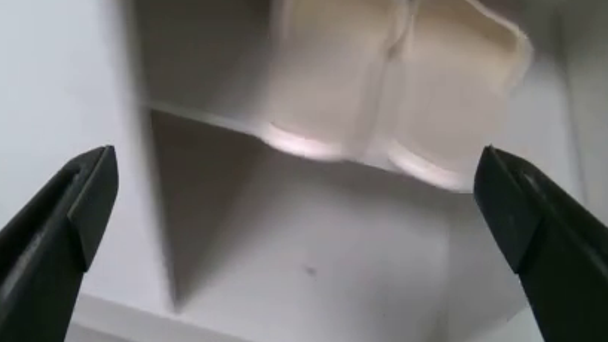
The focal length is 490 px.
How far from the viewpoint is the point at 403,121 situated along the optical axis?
338mm

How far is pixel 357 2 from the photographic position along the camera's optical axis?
0.38 meters

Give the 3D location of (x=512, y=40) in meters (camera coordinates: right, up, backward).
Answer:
(0.151, 0.095, -0.368)

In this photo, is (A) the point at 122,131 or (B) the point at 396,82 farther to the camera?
(B) the point at 396,82

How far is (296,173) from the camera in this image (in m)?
0.57

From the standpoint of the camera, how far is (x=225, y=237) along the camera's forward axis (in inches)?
20.46

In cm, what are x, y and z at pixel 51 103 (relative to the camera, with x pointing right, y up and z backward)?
(-13.1, 3.5, -24.1)

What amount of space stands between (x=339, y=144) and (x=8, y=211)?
0.26 meters

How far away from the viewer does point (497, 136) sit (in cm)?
33.8

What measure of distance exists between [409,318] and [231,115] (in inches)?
11.41

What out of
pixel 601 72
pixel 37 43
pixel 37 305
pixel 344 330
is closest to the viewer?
pixel 37 305

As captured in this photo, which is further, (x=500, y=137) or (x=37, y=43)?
(x=500, y=137)

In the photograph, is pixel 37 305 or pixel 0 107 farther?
pixel 0 107

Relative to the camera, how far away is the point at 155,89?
1.139ft

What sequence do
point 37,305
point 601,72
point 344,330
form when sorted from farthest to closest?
1. point 344,330
2. point 601,72
3. point 37,305

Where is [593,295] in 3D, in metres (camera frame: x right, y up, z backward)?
(0.049, -0.021, -0.084)

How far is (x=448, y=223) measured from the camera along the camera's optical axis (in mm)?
551

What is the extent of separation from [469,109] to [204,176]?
31.5 centimetres

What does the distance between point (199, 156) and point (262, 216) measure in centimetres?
10.9

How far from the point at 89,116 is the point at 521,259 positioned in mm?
213

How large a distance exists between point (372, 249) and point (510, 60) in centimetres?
24.3

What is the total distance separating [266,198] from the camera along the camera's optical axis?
0.55 meters

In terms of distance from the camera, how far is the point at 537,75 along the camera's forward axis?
37.9 cm
